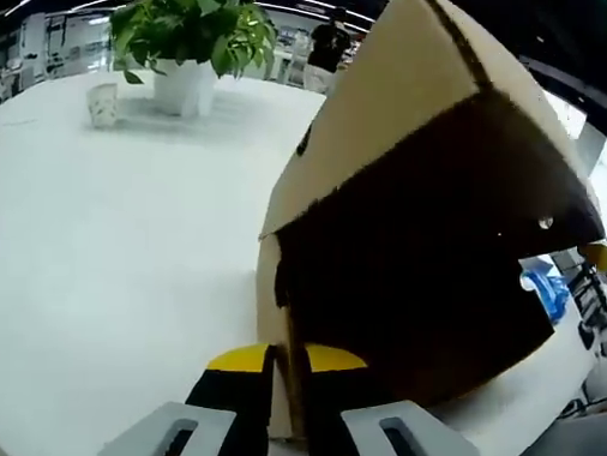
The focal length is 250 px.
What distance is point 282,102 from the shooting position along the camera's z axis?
0.696m

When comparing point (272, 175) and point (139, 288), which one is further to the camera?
point (272, 175)

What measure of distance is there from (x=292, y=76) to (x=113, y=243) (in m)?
3.097

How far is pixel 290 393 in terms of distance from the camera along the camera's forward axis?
9.3 cm

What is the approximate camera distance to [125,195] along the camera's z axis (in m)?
0.252

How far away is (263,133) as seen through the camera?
1.562ft

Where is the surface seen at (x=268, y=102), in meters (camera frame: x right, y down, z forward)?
(-0.098, -0.362, 0.664)

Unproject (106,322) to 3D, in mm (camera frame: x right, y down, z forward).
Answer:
(-157, 75, 147)

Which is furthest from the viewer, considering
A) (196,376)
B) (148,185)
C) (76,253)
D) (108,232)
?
(148,185)

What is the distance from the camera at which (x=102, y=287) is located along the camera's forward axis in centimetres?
16.6

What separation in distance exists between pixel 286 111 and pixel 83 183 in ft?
1.735

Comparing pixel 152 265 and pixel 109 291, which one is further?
pixel 152 265

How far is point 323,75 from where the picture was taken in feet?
7.974

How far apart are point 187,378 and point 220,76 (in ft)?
1.366

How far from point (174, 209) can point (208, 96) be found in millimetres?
348

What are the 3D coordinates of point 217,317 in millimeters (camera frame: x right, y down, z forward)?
(-69, 72, 188)

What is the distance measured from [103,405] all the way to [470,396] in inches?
13.07

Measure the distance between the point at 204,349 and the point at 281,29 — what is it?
6770 millimetres

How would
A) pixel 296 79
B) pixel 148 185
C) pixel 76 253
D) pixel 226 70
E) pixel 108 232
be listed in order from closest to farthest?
pixel 76 253, pixel 108 232, pixel 148 185, pixel 226 70, pixel 296 79

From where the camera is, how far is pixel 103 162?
284 mm

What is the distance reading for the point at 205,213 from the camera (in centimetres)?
27.1

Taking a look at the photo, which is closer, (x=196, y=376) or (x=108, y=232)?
(x=196, y=376)

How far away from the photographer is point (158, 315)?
0.171m
